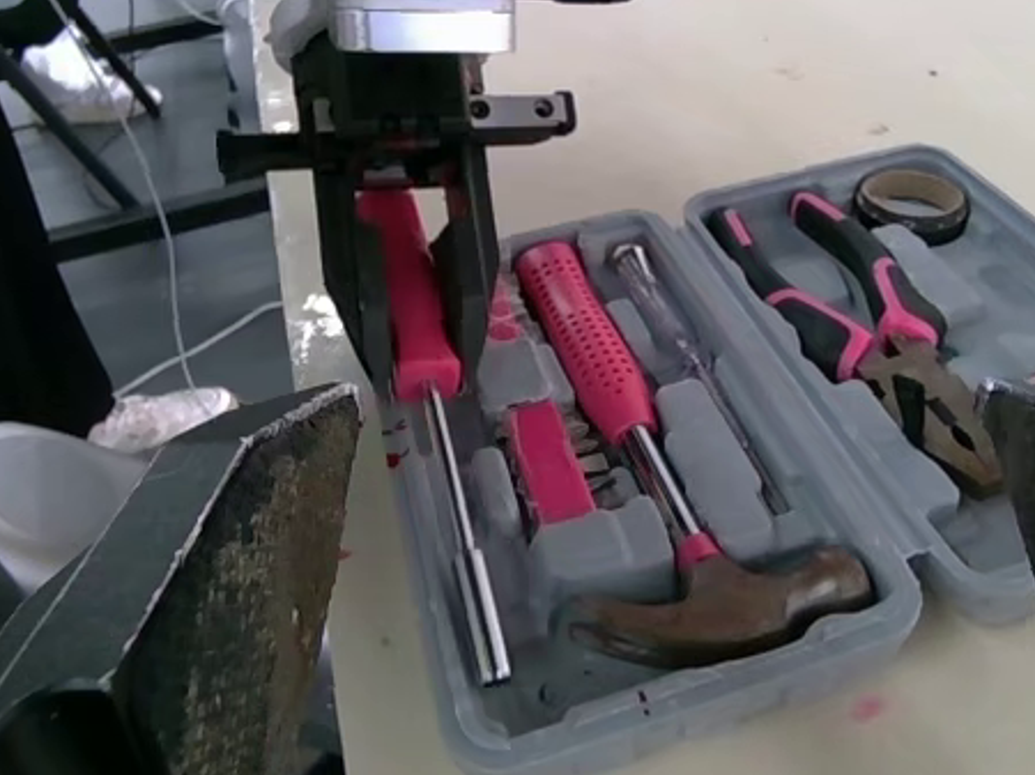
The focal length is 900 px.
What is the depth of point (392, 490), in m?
0.28
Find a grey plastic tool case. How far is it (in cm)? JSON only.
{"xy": [1031, 300], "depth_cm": 30.6}
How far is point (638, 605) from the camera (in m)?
0.23
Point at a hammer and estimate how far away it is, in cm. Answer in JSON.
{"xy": [734, 615], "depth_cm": 22.2}
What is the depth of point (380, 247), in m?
0.26
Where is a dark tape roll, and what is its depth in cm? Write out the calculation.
Pixel: (939, 219)
Opposite edges: (859, 186), (966, 219)
Span in pixels = √((966 − 859)² + (219 − 186)²) = 112 px
Physical span ≈ 4.2 cm
Distance = focal length × physical span / span in pixels = 900 × 4.2 / 112 = 33.8 cm
